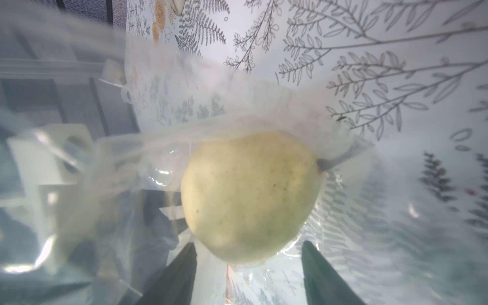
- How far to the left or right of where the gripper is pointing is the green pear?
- Right by 0.002 m
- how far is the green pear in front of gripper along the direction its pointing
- Around 0.012 m
